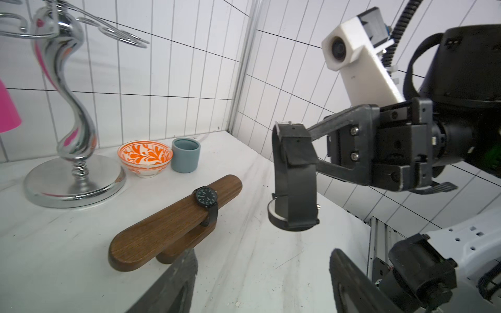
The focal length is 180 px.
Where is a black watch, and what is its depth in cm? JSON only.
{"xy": [206, 194], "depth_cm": 32.9}
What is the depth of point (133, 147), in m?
0.447
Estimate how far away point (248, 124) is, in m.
0.862
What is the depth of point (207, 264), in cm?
31.5
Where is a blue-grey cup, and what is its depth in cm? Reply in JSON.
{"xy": [183, 163], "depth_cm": 48.5}
